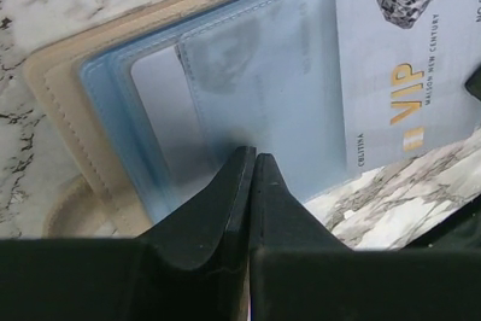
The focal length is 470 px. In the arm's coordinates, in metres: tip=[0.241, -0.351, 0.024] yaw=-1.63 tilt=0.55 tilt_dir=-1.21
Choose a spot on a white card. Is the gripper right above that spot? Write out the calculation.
White card: pixel (414, 19)
Spot straight below the gripper: (235, 143)
Offset right in the image ≈ 0.056 m
Offset up in the image ≈ 0.038 m
Image right, in the arm's axes = (cos(yaw), sin(yaw)) = (cos(-1.63), sin(-1.63)) = (-0.059, -0.998)
Image up, in the arm's axes = (-sin(yaw), cos(yaw)) = (0.998, -0.059)
Move = offset right * image right + offset up * image up = 0.056 * (-0.059, -0.998) + 0.038 * (0.998, -0.059) = (0.035, -0.058) m
Target = tip + move = (0.241, -0.351) + (0.035, -0.058) = (0.276, -0.409) m
Distance to move = sqrt(0.035^2 + (-0.058)^2) = 0.068 m
Lined up (within 0.02 m)? 0.068 >= 0.02, so no
